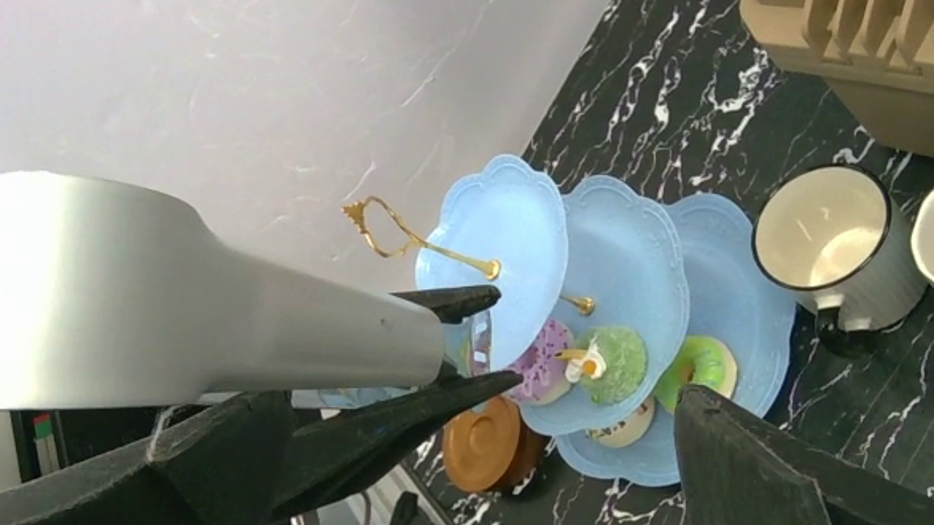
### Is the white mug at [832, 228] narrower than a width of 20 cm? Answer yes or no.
yes

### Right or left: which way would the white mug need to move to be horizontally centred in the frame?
left

